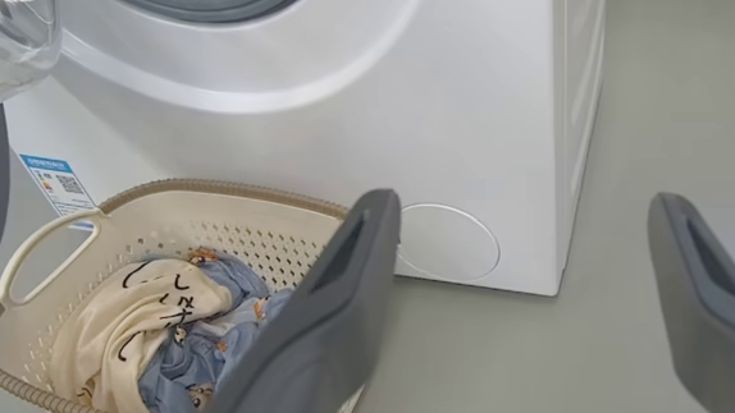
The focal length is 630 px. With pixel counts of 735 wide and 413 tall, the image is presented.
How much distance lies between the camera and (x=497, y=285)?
590 millimetres

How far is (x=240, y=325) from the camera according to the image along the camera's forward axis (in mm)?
628

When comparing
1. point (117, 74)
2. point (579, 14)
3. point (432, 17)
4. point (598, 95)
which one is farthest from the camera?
point (598, 95)

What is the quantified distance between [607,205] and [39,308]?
53.1 centimetres

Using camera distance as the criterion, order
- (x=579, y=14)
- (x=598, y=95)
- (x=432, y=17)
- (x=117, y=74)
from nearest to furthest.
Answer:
(x=432, y=17) < (x=579, y=14) < (x=117, y=74) < (x=598, y=95)

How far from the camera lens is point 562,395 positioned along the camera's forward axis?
1.738 ft

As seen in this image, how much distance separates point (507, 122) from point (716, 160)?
0.386 m

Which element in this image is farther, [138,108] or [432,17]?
[138,108]

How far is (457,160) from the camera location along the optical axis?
19.61 inches

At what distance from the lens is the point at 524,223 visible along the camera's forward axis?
20.40 inches

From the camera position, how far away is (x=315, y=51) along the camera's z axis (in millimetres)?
501

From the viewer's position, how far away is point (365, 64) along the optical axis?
0.475 metres

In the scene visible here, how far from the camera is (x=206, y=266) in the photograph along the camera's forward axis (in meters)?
0.659

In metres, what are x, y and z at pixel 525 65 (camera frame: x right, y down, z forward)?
(0.105, -0.094, 0.411)

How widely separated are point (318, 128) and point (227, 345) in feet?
0.698

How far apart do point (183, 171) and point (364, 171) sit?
0.191m

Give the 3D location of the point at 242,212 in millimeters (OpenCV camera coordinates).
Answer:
(-112, 4, 627)

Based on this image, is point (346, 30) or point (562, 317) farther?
point (562, 317)

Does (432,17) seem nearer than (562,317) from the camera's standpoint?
Yes

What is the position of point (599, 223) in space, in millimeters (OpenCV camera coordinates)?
(243, 21, 651)

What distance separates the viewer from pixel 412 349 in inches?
23.49

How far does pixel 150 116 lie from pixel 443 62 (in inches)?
11.54

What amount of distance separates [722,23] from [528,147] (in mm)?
673
